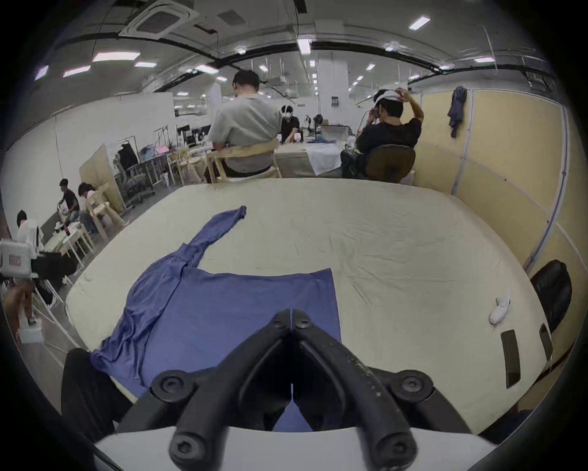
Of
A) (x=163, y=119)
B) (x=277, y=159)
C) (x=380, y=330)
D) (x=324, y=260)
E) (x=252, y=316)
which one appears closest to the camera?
(x=380, y=330)

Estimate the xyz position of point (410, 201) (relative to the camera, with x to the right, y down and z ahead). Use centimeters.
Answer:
(56.2, -16.8, 71.2)

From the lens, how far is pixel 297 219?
2.019 feet

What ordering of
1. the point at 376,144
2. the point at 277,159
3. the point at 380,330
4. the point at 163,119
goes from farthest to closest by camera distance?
the point at 163,119
the point at 277,159
the point at 376,144
the point at 380,330

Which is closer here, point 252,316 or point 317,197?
point 252,316

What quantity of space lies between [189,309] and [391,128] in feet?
4.585

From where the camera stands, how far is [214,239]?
0.539 meters

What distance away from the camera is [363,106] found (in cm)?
493.7

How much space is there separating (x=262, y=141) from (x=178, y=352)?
1.194 metres

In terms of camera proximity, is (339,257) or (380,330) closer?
(380,330)

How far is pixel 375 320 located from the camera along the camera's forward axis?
295 mm

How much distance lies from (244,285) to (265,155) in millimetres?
1061

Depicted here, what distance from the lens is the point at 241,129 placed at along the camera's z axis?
903 millimetres

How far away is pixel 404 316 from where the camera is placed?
28.9cm

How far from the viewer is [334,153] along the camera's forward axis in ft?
5.770

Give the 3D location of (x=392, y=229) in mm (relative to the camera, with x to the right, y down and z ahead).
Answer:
(335, -23, 536)

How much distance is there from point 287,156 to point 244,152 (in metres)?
0.887

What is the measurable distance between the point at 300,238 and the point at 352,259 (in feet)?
0.547

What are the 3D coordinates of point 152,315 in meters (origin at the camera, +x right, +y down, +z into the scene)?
(-0.347, 0.195, 0.300)

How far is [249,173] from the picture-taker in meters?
1.230

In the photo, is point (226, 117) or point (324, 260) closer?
point (324, 260)

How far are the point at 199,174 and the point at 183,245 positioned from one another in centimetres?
315.3

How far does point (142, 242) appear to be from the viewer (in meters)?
0.559
